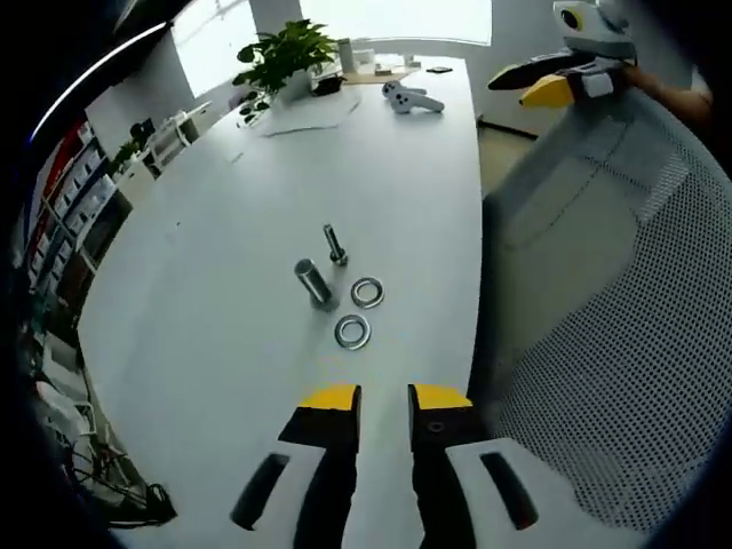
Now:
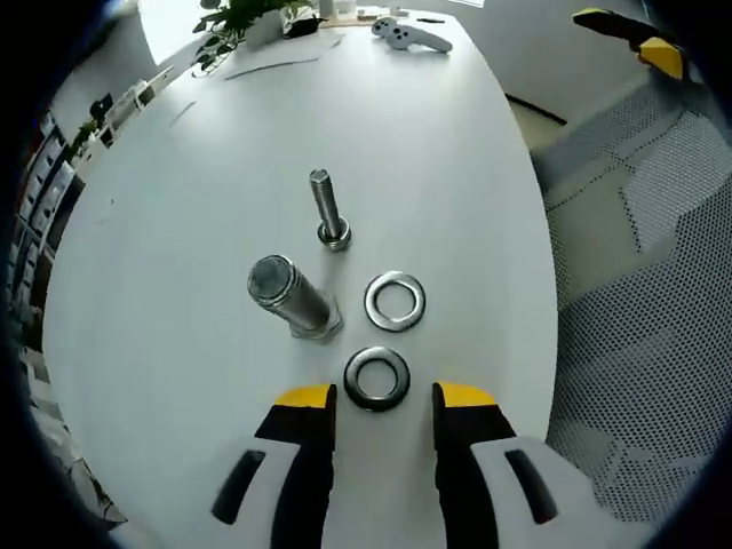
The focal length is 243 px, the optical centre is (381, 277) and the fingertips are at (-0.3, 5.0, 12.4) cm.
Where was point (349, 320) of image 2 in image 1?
[341, 300]
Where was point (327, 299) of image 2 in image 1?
[331, 289]
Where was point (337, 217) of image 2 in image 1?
[339, 248]
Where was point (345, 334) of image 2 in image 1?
[338, 308]
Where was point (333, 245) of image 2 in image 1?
[338, 261]
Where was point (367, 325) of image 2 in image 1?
[350, 303]
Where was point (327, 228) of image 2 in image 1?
[334, 253]
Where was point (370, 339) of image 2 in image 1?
[351, 311]
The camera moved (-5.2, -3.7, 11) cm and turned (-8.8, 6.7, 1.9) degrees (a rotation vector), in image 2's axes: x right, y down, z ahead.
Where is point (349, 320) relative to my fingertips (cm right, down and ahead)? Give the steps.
Same point in image 1: (341, 300)
Lens distortion: small
With the camera's turn undone = (341, 300) rotated by (8.8, -6.7, -1.9) degrees = (311, 264)
Disparity in y = 264 - 320 = -56 px
Pixels from centre = 264 - 277 = -13 px
Depth = (focal length * move down - pixels from centre * move ahead) / disparity = (243 * (-3.7) - (-13) * 11) / (-56) = (-899.1 - (-143)) / (-56) = -756.1 / (-56) = 13.5 cm
Right of the camera = (x - centre x) * depth / focal length = (349 - 381) * 13.5 / 243 = -1.8 cm
Down from the camera = (y - centre y) * depth / focal length = (320 - 277) * 13.5 / 243 = 2.4 cm
Offset = (right, down, depth) - fingertips = (-1.8, 2.4, 13.5) - (-0.3, 5.0, 12.4) = (-1.5, -2.6, 1.1) cm
Between the fingers? no
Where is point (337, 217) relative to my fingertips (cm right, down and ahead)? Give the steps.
Same point in image 1: (339, 248)
Lens distortion: small
With the camera's turn undone = (339, 248) rotated by (8.8, -6.7, -1.9) degrees = (305, 210)
Disparity in x = 305 - 337 = -32 px
Pixels from centre = 305 - 381 = -76 px
Depth = (focal length * move right - pixels from centre * move ahead) / disparity = (243 * (-5.2) - (-76) * 11) / (-32) = (-1263.6 - (-836)) / (-32) = -427.6 / (-32) = 13.4 cm
Right of the camera = (x - centre x) * depth / focal length = (337 - 381) * 13.4 / 243 = -2.4 cm
Down from the camera = (y - centre y) * depth / focal length = (217 - 277) * 13.4 / 243 = -3.3 cm
Offset = (right, down, depth) - fingertips = (-2.4, -3.3, 13.4) - (-0.3, 5.0, 12.4) = (-2.1, -8.3, 1.0) cm
Between the fingers? no
